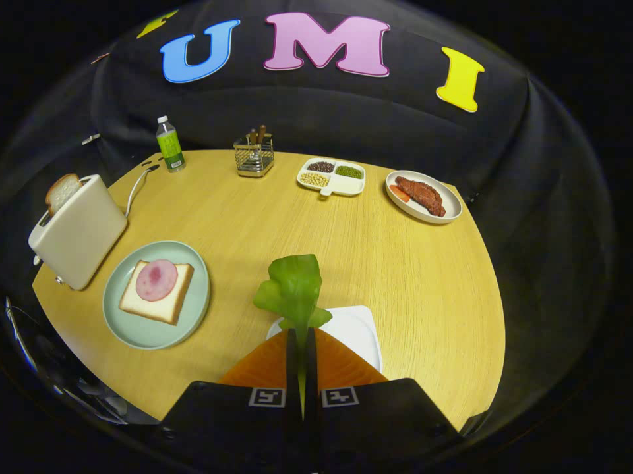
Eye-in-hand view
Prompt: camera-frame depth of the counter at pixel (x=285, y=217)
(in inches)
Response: It's 16.2 inches away.

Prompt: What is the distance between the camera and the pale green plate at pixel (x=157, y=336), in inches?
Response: Looks like 8.2 inches.

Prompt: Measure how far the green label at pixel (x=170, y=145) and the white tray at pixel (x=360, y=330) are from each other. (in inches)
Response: I get 27.3 inches.

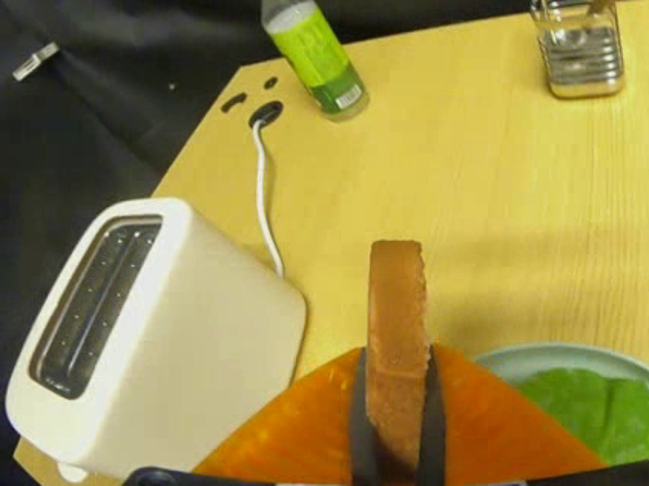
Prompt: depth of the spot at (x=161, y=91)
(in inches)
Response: It's 37.4 inches away.

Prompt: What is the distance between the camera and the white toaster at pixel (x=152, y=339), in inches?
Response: Looks like 10.3 inches.

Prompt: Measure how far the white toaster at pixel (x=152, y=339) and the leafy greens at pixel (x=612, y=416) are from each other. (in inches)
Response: I get 10.2 inches.

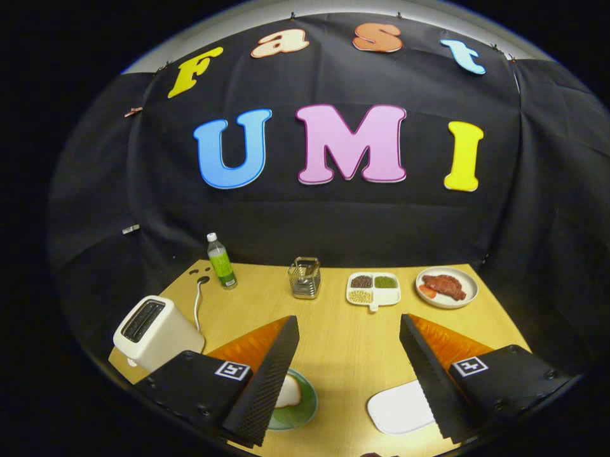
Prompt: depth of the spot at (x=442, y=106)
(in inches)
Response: It's 19.1 inches away.

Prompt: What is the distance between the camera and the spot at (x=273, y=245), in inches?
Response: Looks like 32.0 inches.

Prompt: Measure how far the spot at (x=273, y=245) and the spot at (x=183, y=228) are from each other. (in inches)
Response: I get 19.1 inches.

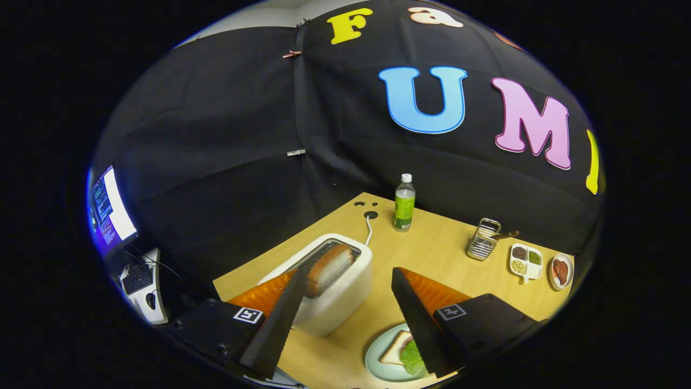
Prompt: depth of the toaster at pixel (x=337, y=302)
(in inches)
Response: It's 8.6 inches away.

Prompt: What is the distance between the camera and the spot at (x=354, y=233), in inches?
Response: Looks like 23.3 inches.

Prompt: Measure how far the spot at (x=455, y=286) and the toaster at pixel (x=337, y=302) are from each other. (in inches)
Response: I get 12.6 inches.

